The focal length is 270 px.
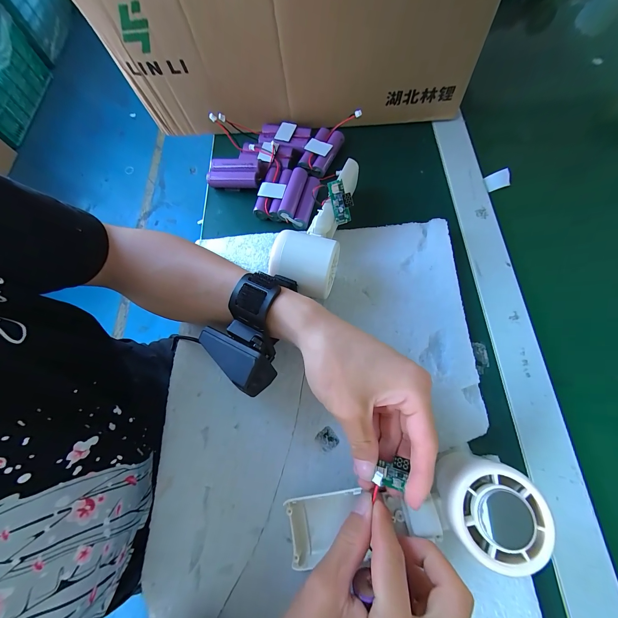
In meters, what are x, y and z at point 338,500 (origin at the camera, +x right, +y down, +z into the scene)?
(0.022, 0.142, 0.203)

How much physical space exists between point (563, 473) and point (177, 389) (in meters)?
0.333

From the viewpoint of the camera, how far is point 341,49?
0.298 m

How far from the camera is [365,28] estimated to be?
25.7cm

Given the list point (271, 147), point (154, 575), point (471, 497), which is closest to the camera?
point (471, 497)

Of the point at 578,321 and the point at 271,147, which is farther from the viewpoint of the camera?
the point at 578,321

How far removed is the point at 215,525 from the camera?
0.695ft

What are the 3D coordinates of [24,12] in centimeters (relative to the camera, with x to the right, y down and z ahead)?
(-161.9, -168.7, 155.8)

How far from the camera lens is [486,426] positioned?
0.227 meters

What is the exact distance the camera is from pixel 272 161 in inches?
13.18

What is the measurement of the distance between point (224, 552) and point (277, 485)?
2.28 inches

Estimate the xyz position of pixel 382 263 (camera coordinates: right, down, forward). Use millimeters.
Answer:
(77, -47, 285)

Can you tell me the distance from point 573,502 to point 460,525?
0.407 feet

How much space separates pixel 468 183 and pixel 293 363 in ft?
0.972

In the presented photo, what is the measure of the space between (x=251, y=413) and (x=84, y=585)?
5.61 inches

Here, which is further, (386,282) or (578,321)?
(578,321)

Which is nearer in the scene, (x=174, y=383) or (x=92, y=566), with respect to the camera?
(x=92, y=566)

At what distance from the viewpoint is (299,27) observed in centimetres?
28.5

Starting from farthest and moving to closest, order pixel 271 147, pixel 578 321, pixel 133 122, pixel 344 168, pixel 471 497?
pixel 133 122
pixel 578 321
pixel 271 147
pixel 344 168
pixel 471 497

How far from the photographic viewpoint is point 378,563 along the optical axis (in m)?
0.153

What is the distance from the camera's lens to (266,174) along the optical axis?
1.083ft

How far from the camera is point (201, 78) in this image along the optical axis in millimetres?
310

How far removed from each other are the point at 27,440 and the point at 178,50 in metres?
0.372
